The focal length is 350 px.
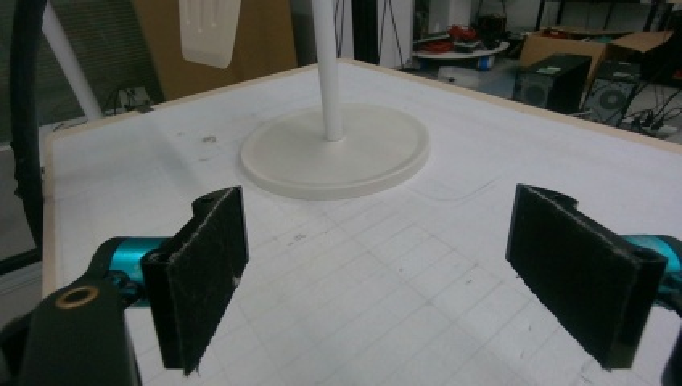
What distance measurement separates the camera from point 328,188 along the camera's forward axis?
1.015 ft

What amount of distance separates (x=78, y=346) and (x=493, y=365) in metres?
0.19

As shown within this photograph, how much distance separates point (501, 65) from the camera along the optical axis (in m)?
2.71

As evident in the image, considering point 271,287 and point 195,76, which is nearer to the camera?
point 271,287

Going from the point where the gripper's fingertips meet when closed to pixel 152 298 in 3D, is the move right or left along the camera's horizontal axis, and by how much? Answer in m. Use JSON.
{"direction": "left", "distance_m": 0.044}

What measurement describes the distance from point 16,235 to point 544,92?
2.33 metres

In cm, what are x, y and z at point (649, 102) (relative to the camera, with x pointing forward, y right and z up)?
(183.4, 162.7, 47.7)

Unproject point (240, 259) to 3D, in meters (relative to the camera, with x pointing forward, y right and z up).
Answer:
(0.096, -0.027, -0.018)

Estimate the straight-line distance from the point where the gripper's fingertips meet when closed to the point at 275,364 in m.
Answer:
0.12

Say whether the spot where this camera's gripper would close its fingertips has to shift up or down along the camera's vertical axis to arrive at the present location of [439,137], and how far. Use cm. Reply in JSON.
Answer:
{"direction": "up", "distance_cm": 6.9}

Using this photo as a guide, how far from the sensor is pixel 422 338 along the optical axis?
19.6 centimetres

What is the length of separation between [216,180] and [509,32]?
3.22 m

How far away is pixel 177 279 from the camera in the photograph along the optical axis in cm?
6.5

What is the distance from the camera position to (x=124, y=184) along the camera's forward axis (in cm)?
36.5

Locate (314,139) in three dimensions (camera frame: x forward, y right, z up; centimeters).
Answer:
(39.4, -3.0, 6.0)

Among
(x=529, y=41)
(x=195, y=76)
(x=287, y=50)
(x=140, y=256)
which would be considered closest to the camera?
(x=140, y=256)

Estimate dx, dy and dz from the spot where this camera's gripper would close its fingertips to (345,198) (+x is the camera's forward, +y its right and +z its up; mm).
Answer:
(200, -5, 1)

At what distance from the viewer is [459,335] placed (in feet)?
0.64

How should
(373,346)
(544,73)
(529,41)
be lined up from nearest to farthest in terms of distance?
(373,346) → (544,73) → (529,41)

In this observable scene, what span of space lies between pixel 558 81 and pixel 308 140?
4.869ft

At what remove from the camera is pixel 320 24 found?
31.9cm

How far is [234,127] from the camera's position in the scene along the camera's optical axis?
46.7cm

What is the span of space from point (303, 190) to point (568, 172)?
0.24m

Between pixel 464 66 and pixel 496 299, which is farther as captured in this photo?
pixel 464 66

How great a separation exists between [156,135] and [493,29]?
306.4cm

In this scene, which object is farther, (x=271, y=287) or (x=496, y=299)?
(x=271, y=287)

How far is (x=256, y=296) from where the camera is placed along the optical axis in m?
0.23
